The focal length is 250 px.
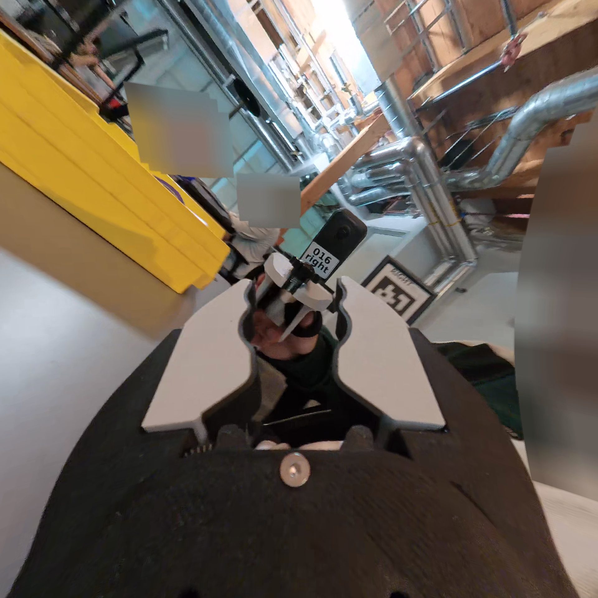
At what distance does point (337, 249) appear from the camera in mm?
294

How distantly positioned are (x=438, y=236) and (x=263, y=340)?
332.0cm

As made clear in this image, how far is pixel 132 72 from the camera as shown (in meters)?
1.20

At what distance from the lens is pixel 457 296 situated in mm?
2931

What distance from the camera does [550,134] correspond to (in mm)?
2309

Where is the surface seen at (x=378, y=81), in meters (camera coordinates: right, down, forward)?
(0.703, -1.918, 2.209)

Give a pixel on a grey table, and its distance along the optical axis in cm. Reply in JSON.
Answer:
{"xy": [48, 356], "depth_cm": 14.9}

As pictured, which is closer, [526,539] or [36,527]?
[526,539]

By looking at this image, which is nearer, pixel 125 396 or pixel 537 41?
pixel 125 396

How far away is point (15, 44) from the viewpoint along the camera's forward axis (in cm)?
24.4

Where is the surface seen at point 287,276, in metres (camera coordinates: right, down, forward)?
(-0.008, -0.015, 0.169)

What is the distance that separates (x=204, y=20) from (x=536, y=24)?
4737 mm

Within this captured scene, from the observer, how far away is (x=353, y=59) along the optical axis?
2223 mm

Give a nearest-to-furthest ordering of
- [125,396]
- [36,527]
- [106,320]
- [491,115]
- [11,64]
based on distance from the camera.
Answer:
[125,396] → [36,527] → [106,320] → [11,64] → [491,115]

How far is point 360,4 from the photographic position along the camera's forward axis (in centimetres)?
197.8

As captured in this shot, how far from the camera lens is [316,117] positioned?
4.28 metres

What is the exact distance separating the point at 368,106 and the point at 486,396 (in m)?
3.31

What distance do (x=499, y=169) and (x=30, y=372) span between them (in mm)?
2855
